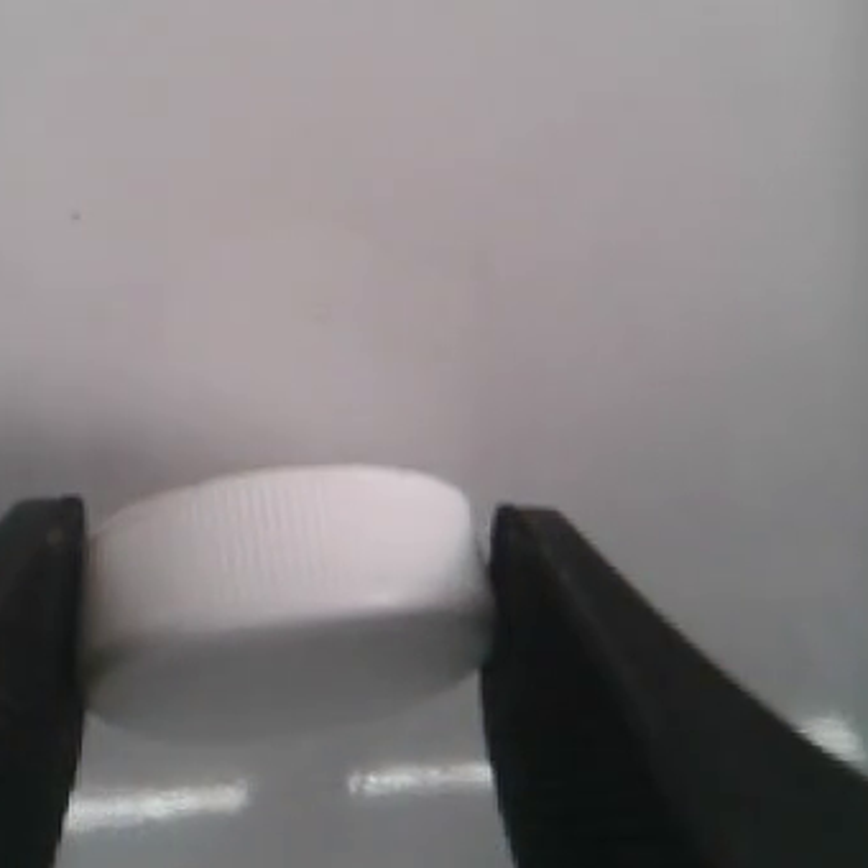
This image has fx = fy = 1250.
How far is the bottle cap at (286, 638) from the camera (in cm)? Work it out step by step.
Real size ≈ 2.1 cm
Edges: (262, 469), (300, 735)
Size in the image = √((300 - 262)² + (735 - 469)²) = 269 px
Depth = focal length × real size / size in the image = 1250 × 2.1 / 269 = 9.8 cm
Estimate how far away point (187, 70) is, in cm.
11.4
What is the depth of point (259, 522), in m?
0.10
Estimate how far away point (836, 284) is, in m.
0.12
